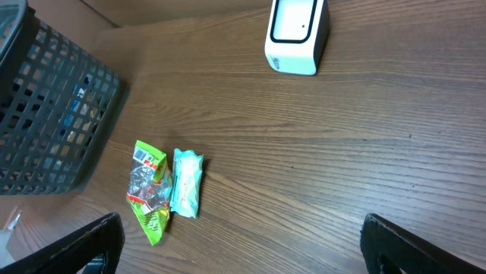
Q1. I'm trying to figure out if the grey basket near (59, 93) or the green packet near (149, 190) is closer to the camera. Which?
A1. green packet

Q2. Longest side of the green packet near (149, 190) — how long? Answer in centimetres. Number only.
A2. 17.1

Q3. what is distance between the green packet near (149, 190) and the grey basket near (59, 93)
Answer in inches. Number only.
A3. 12.4

